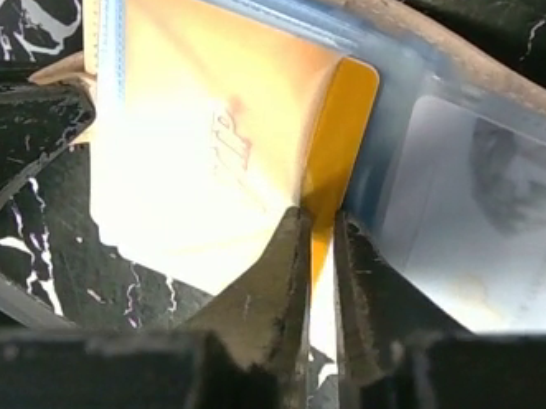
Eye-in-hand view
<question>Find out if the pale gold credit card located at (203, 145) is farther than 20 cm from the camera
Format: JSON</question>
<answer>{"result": false}</answer>
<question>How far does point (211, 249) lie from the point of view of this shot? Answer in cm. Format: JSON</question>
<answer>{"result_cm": 16.6}</answer>
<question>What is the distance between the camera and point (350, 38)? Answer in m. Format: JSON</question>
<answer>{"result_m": 0.116}</answer>
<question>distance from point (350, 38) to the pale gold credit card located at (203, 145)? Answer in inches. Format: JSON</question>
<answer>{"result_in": 1.8}</answer>
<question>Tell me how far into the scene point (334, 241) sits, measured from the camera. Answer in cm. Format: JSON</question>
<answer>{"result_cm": 13.5}</answer>
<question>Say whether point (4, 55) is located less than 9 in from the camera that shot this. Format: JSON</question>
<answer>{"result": true}</answer>
